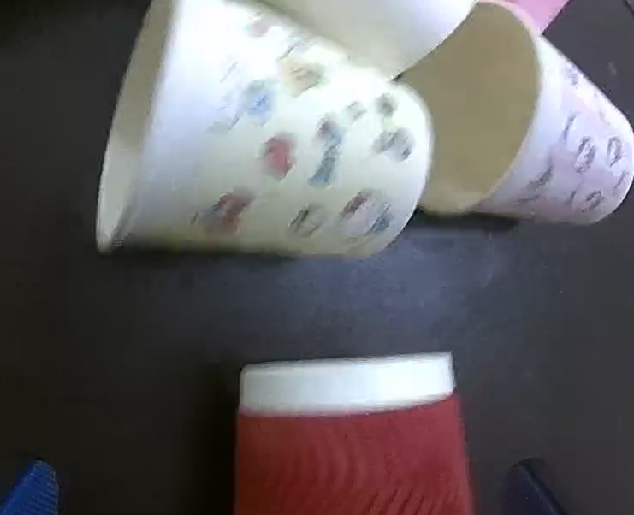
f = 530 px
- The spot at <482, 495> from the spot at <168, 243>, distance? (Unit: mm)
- Around 171 millimetres.
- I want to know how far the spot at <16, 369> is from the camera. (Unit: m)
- Approximately 0.137 metres.
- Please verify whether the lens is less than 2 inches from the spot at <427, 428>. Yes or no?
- No.
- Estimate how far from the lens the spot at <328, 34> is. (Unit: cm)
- About 13.9 centimetres.
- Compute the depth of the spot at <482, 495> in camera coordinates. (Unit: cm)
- I'd estimate 20.3 centimetres.
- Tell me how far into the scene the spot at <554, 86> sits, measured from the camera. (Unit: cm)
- Depth: 13.2 centimetres.
